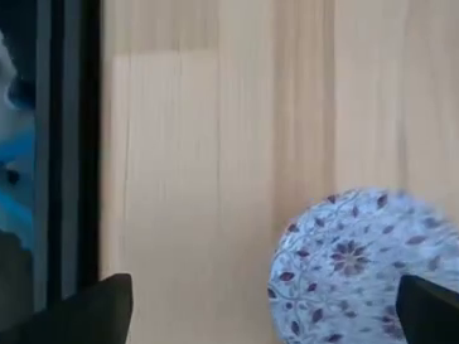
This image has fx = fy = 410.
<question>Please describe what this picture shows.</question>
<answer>The picture shows a rounded white item with a floral pattern on a light wooden surface, with dark gripper fingers at the lower edges and a black-edged object along the left side.</answer>
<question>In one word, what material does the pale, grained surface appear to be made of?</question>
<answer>Wood</answer>
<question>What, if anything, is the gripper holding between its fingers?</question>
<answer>The gripper does not appear to be holding anything.</answer>
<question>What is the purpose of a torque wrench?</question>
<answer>A torque wrench is used to tighten a fastener to a specified torque.</answer>
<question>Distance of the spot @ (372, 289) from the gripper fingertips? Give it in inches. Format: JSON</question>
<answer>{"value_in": 1.2}</answer>
